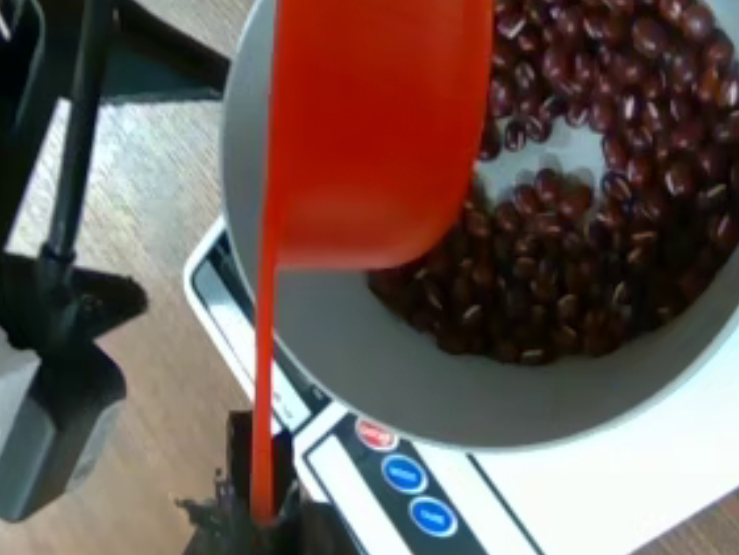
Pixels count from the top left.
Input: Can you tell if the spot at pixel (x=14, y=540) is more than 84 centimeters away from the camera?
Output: nope
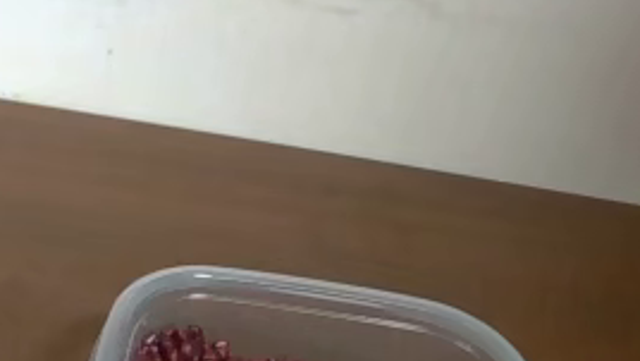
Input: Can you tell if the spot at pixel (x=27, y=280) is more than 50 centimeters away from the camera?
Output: nope
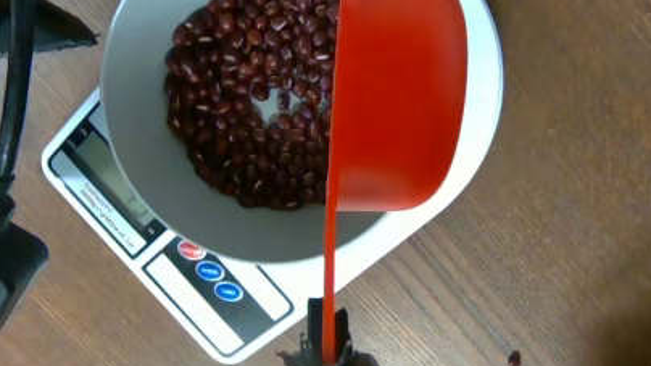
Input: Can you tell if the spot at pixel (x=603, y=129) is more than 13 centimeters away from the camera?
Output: yep
